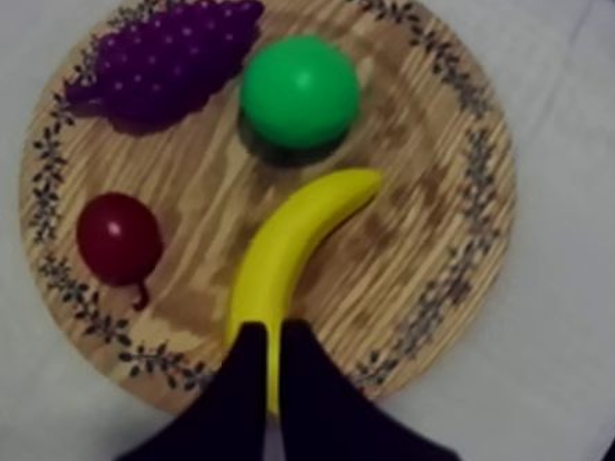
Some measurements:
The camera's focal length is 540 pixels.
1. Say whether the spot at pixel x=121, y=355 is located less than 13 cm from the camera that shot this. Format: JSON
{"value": false}
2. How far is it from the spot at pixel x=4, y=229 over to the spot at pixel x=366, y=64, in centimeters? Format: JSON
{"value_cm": 28.7}
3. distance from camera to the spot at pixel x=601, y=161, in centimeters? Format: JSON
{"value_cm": 34.3}
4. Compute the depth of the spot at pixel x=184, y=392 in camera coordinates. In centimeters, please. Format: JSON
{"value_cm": 30.7}
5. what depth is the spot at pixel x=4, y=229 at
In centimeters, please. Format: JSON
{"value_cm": 34.6}
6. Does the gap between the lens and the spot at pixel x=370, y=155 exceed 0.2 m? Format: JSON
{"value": true}
